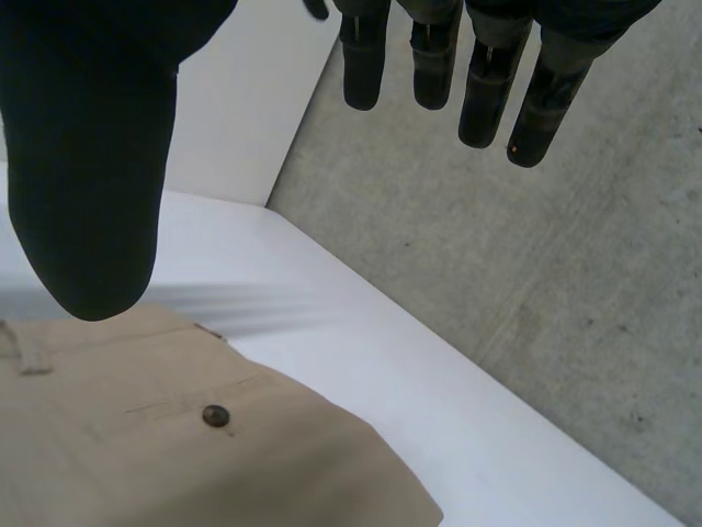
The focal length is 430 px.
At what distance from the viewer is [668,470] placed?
537 mm

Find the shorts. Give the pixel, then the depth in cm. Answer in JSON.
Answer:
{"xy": [166, 440], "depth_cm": 28.0}

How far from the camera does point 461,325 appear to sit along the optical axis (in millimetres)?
707

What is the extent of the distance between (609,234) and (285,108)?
626 mm

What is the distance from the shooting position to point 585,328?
599 mm

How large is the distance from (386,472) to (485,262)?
0.421 meters

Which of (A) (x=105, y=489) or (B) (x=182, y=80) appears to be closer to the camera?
(A) (x=105, y=489)

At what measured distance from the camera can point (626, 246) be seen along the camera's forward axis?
57.2cm

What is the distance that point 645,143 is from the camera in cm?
56.3

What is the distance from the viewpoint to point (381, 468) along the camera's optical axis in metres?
0.351

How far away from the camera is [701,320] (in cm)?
52.3

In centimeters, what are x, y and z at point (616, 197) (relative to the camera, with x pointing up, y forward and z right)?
(8.5, 58.1, 36.5)

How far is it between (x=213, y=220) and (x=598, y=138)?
0.605m

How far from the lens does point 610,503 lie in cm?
48.8

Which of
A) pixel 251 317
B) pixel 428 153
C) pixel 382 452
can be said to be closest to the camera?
pixel 382 452

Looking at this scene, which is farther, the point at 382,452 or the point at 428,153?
the point at 428,153

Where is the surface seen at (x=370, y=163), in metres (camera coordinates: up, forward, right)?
(0.185, 0.829, 0.044)

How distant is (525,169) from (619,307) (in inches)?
9.27
